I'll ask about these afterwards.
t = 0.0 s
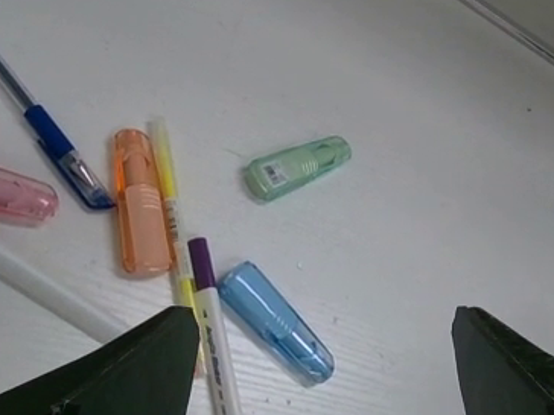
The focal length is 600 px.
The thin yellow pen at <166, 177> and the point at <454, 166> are 0.25 meters apart.
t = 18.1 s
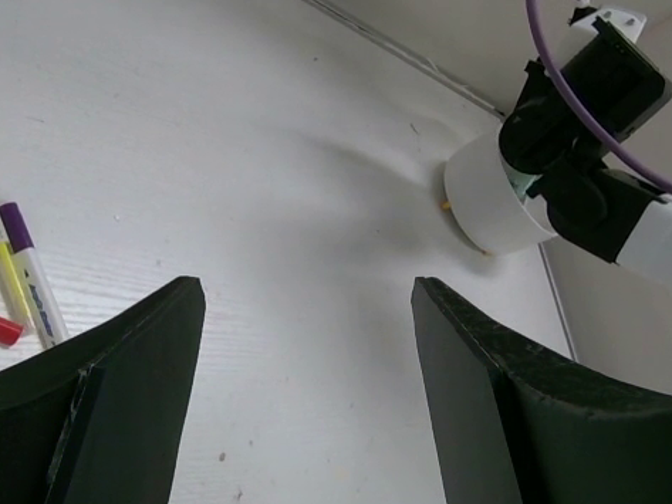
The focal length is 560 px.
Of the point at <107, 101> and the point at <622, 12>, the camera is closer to the point at <107, 101>.
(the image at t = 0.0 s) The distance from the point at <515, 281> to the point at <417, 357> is 0.13 meters.
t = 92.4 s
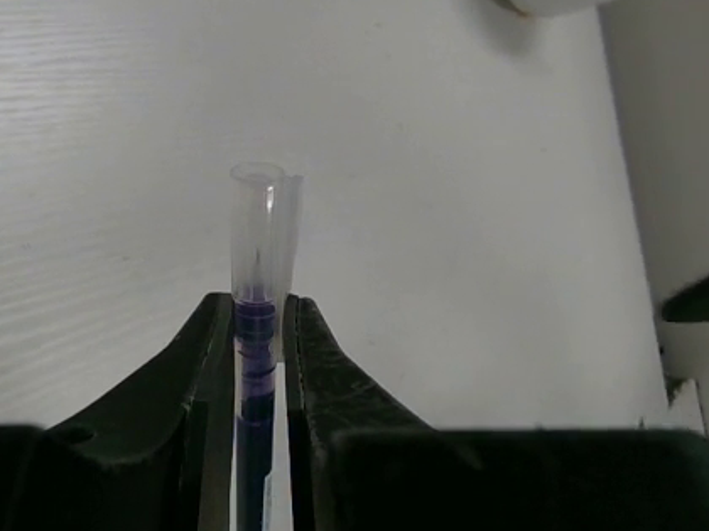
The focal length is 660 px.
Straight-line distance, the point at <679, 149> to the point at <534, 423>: 0.40 meters.
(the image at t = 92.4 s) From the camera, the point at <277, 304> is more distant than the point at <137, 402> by 0.06 meters.
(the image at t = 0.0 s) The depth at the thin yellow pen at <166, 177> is 0.35 meters.
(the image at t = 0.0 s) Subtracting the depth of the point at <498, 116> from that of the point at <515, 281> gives -0.07 meters.
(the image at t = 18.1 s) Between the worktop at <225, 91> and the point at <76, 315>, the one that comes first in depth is the point at <76, 315>.
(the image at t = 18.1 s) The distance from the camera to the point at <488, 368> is 0.09 meters.
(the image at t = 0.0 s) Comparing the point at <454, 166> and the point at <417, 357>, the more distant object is the point at <454, 166>.
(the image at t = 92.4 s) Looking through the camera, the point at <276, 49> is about 0.32 meters away.
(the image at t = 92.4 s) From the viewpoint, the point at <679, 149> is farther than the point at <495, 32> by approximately 0.23 meters.
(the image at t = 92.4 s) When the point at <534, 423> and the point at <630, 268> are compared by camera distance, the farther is the point at <630, 268>.
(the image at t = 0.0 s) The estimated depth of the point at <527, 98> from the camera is 0.57 meters.
